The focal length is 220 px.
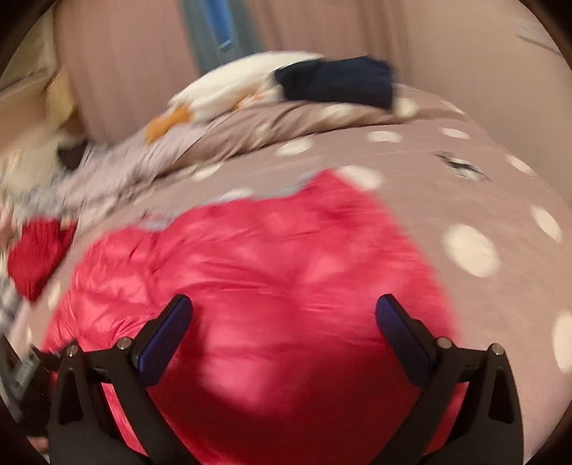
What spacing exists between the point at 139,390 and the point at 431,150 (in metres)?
0.474

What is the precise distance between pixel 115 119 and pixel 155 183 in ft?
3.975

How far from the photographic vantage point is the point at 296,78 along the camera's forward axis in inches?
17.65

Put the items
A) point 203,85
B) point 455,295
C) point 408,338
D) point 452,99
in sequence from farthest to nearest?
point 452,99 > point 203,85 > point 455,295 > point 408,338

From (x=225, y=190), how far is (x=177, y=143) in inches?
9.82

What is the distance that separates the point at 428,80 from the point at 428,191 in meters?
1.203

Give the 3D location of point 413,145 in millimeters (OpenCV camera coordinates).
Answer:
(249, -175, 354)

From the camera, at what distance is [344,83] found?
0.428 metres

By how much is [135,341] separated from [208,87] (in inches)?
28.72

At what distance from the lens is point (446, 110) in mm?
416

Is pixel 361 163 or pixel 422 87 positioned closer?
pixel 361 163

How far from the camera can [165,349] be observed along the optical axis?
7.6 centimetres

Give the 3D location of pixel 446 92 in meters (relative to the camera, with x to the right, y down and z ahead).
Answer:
(0.852, -0.755, 0.745)

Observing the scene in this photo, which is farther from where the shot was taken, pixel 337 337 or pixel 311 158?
pixel 311 158

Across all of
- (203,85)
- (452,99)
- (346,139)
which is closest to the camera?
(346,139)

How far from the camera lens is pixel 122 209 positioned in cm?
46.3

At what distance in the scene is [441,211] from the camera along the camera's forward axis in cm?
22.3

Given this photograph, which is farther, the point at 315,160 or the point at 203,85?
the point at 203,85

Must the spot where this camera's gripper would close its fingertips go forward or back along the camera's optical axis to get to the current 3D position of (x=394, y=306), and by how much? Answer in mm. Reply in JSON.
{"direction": "back", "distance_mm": 37}

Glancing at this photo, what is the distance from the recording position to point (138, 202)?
1.492ft

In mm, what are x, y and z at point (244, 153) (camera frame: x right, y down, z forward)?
(-96, -184, 474)

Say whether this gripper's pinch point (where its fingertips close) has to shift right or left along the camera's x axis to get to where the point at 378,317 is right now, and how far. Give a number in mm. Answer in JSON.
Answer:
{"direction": "right", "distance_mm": 47}

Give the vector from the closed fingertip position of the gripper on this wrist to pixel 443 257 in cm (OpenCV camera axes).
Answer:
(15.9, -1.3, 5.2)

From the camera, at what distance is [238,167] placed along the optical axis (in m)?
0.432

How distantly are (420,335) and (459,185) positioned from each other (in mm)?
291

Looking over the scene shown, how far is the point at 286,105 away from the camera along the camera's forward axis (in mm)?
458

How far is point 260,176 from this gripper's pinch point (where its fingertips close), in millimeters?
289
